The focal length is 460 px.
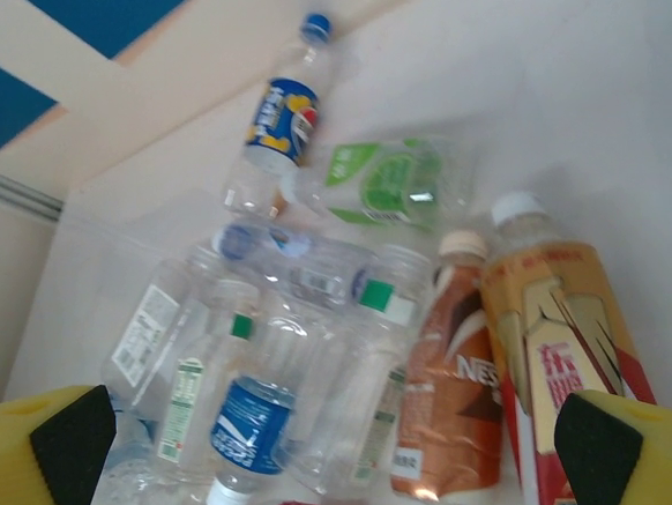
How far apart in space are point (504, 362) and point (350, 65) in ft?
1.194

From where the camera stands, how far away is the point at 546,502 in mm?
195

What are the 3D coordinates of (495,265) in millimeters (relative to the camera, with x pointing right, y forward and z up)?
(89, 254, -7)

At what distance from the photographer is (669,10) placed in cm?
30.8

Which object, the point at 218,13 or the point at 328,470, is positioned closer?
the point at 328,470

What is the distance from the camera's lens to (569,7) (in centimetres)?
35.3

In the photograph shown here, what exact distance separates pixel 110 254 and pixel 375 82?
0.439 m

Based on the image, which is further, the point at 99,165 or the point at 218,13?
the point at 99,165

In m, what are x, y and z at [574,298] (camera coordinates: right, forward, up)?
(0.115, 0.220, -0.022)

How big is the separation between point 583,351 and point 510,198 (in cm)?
10.4

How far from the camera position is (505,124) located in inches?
13.73

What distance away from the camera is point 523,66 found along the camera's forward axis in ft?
1.175

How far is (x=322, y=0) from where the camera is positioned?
1.561 feet

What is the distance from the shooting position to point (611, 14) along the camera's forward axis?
0.332 m

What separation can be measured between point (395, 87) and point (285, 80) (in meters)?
0.106

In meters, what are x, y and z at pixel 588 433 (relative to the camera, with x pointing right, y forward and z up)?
(0.046, 0.083, -0.033)

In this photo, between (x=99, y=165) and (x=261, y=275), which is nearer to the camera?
(x=261, y=275)

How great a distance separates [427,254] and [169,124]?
1.552ft

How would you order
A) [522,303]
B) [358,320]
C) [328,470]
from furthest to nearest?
[358,320]
[328,470]
[522,303]

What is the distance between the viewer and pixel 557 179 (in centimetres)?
31.0

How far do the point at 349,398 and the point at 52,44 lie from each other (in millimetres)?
534

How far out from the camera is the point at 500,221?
27.5 centimetres

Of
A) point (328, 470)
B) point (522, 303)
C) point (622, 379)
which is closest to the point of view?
point (622, 379)
